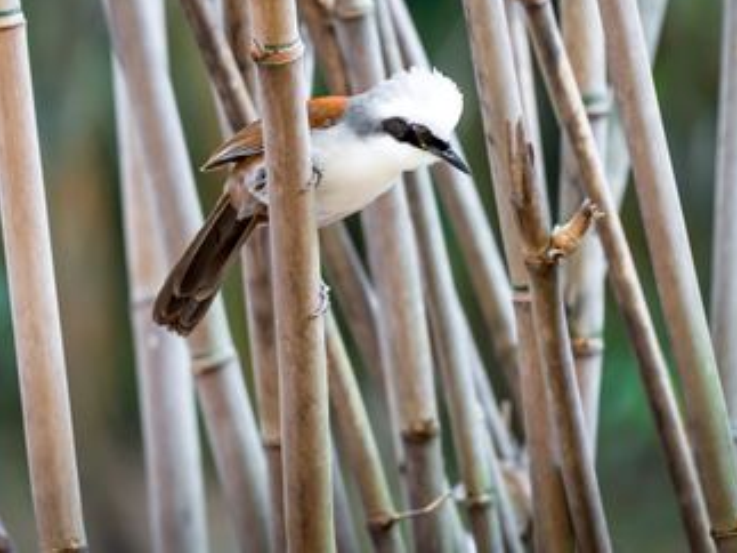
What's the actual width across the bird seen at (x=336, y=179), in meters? 0.092 m
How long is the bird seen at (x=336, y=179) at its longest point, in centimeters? 27.0 cm
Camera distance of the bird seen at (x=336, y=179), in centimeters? 182.5 cm
